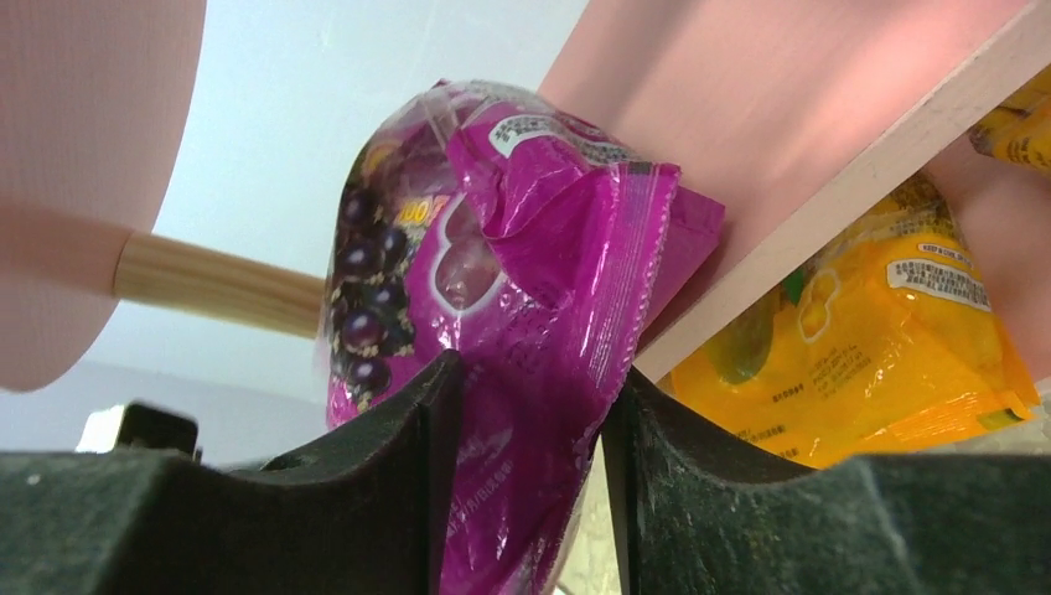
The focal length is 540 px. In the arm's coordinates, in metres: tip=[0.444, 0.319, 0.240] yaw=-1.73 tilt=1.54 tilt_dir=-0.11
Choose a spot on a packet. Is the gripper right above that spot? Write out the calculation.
Packet: at (866, 362)
Where the gripper would land: (529, 361)
Error right in the picture ≈ 0.016 m
Error up in the picture ≈ 0.029 m
Picture right, in the arm's axes = (cos(yaw), sin(yaw)) = (cos(-1.73), sin(-1.73)) = (-0.159, -0.987)
Picture up, in the arm's axes = (-sin(yaw), cos(yaw)) = (0.987, -0.159)
Move = error right × picture right + error up × picture up = 0.016 × (-0.159, -0.987) + 0.029 × (0.987, -0.159) = (0.026, -0.020) m
New position = tip + move = (0.444, 0.319) + (0.026, -0.020) = (0.470, 0.299) m
Distance to move = √(0.026² + (-0.020)²) = 0.033 m
Lined up (within 0.02 m)? 0.033 ≥ 0.02, so no
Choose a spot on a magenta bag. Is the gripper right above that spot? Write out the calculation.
Magenta bag: at (505, 211)
Where the gripper would land: (529, 361)
Error right in the picture ≈ 0.040 m (measured parallel to the ground, though from here the point appears left of the landing spot)
Error up in the picture ≈ 0.010 m
Picture right, in the arm's axes = (cos(yaw), sin(yaw)) = (cos(-1.73), sin(-1.73)) = (-0.159, -0.987)
Picture up, in the arm's axes = (-sin(yaw), cos(yaw)) = (0.987, -0.159)
Move = error right × picture right + error up × picture up = 0.040 × (-0.159, -0.987) + 0.010 × (0.987, -0.159) = (0.004, -0.041) m
New position = tip + move = (0.444, 0.319) + (0.004, -0.041) = (0.448, 0.278) m
Distance to move = √(0.004² + (-0.041)²) = 0.041 m
Lined up (within 0.02 m)? 0.041 ≥ 0.02, so no
